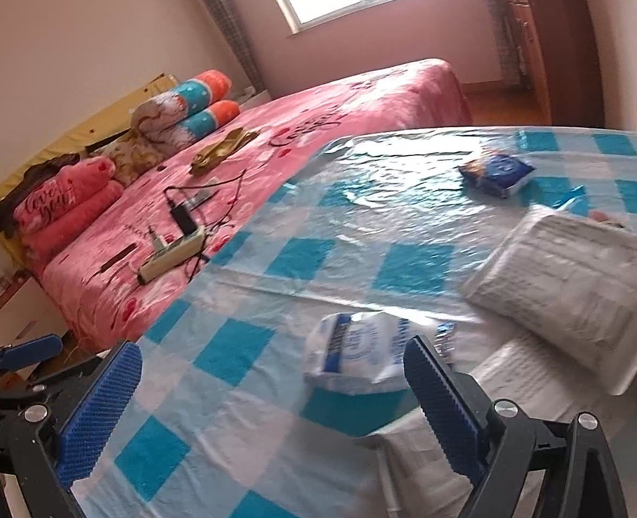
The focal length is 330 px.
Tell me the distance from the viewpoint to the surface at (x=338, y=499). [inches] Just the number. 5.6
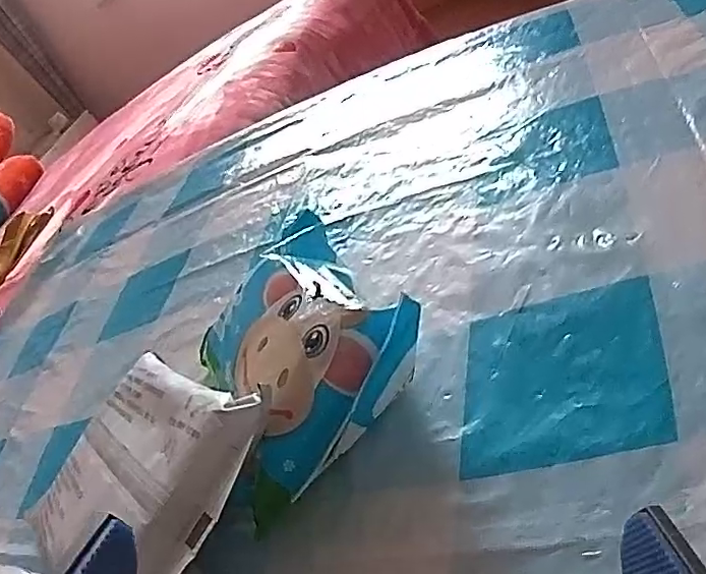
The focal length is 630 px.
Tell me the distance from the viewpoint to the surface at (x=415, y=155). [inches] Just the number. 11.2
